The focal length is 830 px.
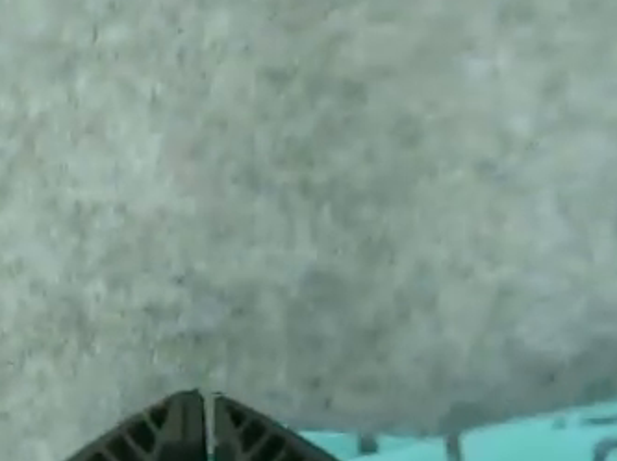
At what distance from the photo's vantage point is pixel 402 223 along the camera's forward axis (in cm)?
20.7

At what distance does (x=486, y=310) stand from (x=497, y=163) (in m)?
0.039

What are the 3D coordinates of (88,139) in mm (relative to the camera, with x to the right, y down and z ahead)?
(-51, -21, 193)

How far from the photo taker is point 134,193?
0.192 m

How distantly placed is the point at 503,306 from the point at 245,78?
3.33 inches

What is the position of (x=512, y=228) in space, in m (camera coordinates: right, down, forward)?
(0.051, 0.000, 0.215)

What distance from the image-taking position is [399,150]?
21.4 cm

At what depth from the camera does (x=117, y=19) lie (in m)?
0.205

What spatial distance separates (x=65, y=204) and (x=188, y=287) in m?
0.033

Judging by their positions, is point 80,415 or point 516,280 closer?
point 80,415

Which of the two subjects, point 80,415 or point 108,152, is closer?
point 80,415

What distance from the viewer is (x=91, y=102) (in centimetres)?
19.6

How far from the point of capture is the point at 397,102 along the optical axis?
0.715ft

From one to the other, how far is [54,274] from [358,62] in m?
0.094

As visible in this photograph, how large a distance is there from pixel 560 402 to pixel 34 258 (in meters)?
0.128

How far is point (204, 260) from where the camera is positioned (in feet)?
0.627

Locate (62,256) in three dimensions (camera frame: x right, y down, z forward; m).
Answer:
(-0.055, 0.006, 0.183)

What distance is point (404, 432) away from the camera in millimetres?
190

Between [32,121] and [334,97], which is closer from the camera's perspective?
[32,121]

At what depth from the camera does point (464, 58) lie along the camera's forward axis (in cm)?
22.7

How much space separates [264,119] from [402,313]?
0.191ft
